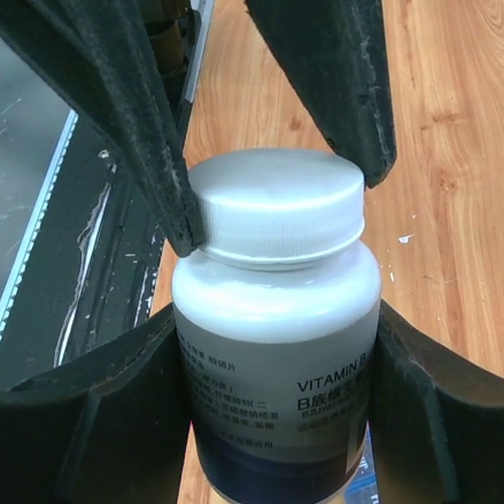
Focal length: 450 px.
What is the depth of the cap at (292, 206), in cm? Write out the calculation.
Real size ~ 3.2 cm
Edge pixels: (201, 206), (363, 206)
Size in the image = 363 - 201 = 162 px
Distance from the camera = focal length * real size / size in the image = 450 * 3.2 / 162 = 8.9 cm
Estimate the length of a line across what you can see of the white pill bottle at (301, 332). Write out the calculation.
Real size ~ 4.5 cm
Edge pixels: (178, 332), (375, 332)
Size in the image = 375 - 178 = 197 px
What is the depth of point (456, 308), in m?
0.396
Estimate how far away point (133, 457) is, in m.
0.086
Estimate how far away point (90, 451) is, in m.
0.068
